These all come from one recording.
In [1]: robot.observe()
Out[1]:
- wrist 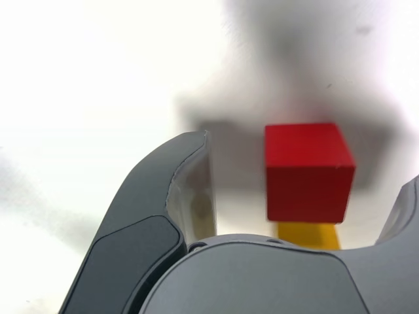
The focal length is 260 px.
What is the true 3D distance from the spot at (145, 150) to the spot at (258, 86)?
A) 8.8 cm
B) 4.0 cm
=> A)
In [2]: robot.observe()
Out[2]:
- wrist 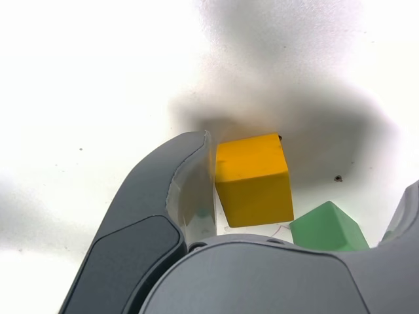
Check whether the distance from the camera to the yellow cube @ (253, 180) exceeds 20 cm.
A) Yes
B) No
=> B)
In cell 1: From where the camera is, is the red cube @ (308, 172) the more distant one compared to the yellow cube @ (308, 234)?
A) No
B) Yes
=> A)
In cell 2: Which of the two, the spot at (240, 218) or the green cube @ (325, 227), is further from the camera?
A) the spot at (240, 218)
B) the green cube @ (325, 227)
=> B)
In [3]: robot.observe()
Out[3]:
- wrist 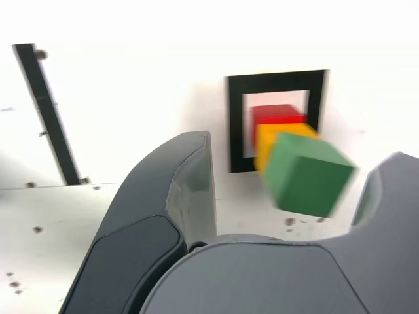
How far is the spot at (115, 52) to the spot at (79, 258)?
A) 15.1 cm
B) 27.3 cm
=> B)
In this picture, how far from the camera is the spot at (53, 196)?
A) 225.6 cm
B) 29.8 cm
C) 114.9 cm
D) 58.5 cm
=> B)
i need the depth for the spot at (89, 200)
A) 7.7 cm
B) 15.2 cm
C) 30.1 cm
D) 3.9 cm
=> C)
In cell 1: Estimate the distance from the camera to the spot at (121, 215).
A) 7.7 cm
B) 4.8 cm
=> A)
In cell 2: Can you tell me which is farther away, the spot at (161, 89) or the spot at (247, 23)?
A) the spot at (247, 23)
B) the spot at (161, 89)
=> B)
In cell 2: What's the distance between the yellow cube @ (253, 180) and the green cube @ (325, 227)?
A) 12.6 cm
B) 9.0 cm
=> B)
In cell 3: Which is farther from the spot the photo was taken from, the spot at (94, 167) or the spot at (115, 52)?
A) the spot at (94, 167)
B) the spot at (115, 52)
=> A)
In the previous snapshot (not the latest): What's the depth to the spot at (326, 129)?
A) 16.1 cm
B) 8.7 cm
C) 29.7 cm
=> A)
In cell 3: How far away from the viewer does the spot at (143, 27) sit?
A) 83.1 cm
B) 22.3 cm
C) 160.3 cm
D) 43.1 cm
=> B)
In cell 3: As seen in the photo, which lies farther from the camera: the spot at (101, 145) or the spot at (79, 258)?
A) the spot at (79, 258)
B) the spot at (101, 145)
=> A)
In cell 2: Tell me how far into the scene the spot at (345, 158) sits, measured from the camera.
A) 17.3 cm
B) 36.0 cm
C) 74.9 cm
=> A)
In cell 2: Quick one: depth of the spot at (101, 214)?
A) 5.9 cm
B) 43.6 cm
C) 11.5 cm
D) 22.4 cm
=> D)
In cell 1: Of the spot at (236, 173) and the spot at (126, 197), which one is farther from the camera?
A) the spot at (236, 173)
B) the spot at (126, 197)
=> A)
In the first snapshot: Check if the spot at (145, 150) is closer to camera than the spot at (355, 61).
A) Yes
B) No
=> B)
